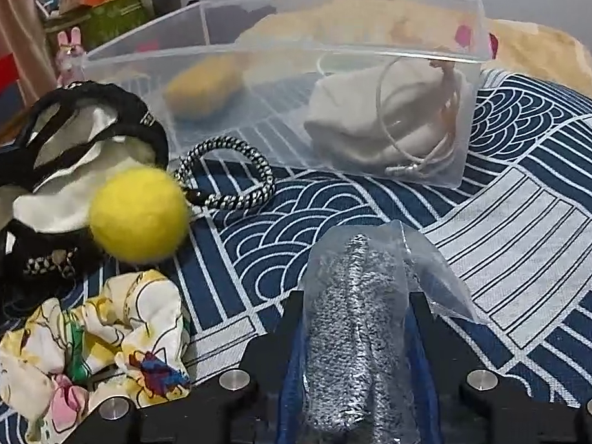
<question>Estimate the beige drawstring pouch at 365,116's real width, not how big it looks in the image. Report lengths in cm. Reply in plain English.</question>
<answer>The beige drawstring pouch at 365,116 is approximately 7.1 cm in width.</answer>
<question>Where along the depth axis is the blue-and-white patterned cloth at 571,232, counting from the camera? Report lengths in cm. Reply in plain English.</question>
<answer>Measured from the camera, the blue-and-white patterned cloth at 571,232 is 16.0 cm away.</answer>
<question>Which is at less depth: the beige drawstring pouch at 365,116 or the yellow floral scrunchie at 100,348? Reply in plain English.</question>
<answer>Of the beige drawstring pouch at 365,116 and the yellow floral scrunchie at 100,348, the shallower in depth is the yellow floral scrunchie.</answer>
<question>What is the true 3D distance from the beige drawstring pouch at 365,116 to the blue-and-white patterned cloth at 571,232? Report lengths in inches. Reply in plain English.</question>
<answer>From the beige drawstring pouch at 365,116 to the blue-and-white patterned cloth at 571,232 it is 4.3 in.</answer>
